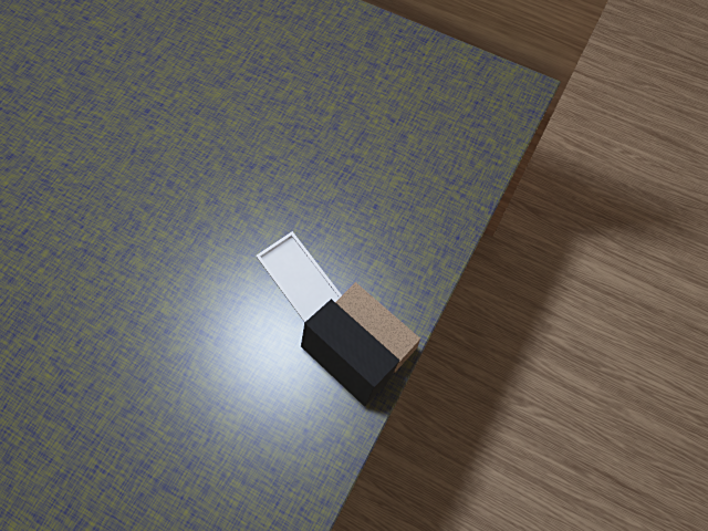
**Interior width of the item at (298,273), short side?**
approx. 55 millimetres

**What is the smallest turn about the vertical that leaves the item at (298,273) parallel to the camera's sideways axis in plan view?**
approx. 54 degrees

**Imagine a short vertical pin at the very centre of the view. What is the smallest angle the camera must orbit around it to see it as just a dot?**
approx. 21 degrees

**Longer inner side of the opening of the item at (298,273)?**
approx. 117 millimetres

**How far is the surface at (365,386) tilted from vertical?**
approx. 15 degrees

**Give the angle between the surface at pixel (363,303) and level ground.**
approx. 0 degrees

